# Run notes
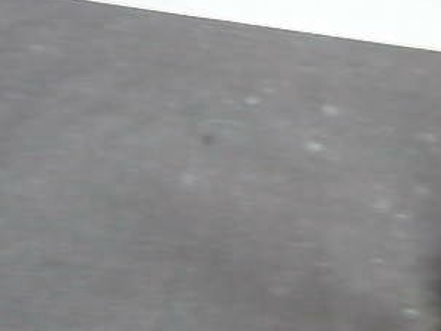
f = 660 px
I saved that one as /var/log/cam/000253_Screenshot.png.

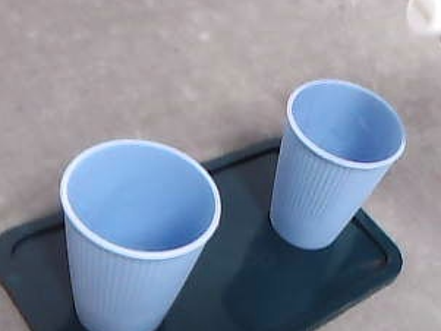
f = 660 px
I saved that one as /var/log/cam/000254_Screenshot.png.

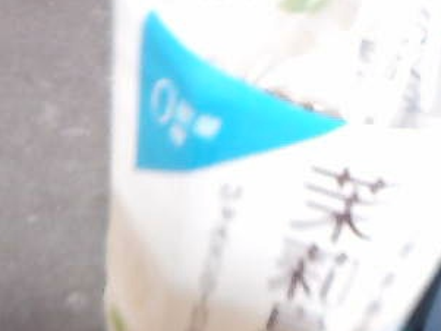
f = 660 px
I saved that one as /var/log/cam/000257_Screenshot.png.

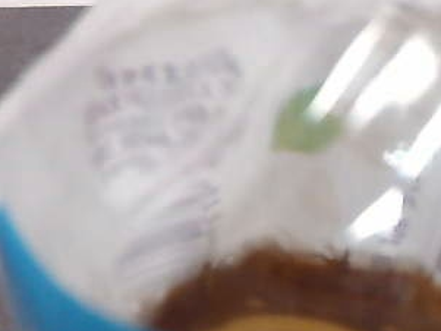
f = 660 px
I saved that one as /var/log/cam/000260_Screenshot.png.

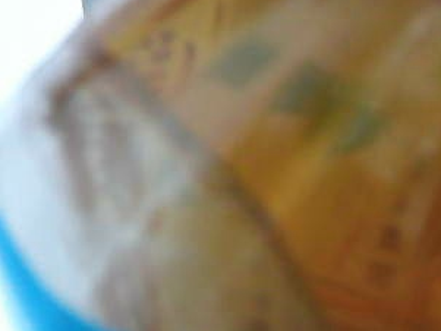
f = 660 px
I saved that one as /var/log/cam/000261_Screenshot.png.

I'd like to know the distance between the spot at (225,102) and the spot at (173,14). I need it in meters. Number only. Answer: 0.053
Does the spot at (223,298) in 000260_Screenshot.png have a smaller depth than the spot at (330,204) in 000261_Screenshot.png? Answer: No
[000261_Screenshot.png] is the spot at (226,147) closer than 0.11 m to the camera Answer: No
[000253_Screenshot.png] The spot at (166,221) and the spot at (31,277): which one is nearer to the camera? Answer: spot at (31,277)
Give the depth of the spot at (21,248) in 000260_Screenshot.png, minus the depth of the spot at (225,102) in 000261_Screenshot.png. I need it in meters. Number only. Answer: 0.050
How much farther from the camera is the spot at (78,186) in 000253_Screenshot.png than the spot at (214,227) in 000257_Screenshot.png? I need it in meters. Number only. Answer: 0.307
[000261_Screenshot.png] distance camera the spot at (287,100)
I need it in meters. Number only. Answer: 0.265
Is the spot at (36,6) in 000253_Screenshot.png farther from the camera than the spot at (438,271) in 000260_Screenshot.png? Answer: Yes
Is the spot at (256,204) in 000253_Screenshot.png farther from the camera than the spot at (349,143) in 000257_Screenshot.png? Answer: Yes
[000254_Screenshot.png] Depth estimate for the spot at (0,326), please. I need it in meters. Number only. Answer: 0.413
